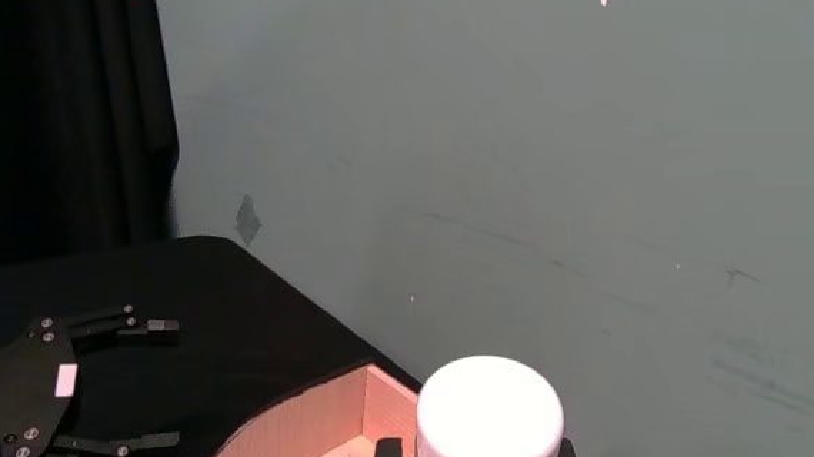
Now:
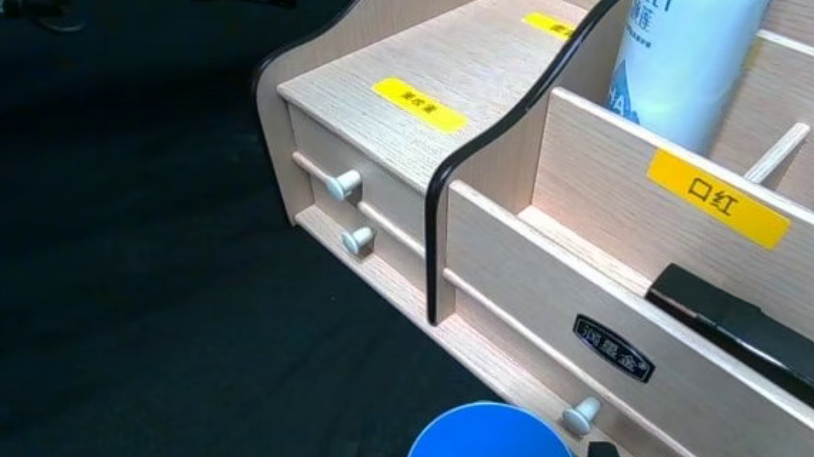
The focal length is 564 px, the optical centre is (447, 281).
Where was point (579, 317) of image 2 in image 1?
out of view
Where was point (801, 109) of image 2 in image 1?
out of view
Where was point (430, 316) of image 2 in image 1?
out of view
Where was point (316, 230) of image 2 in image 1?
out of view
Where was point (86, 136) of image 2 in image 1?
out of view
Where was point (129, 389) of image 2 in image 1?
out of view
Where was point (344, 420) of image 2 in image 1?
out of view
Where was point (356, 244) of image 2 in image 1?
out of view
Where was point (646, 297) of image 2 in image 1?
out of view
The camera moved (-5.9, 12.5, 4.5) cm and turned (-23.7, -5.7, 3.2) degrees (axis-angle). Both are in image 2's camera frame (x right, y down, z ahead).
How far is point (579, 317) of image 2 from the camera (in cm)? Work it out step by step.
Same point in image 1: out of view, so can't triangulate
Estimated depth ≈ 18.9 cm
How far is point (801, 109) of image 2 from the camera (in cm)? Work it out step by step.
Same point in image 1: out of view, so can't triangulate
Estimated depth ≈ 21.1 cm
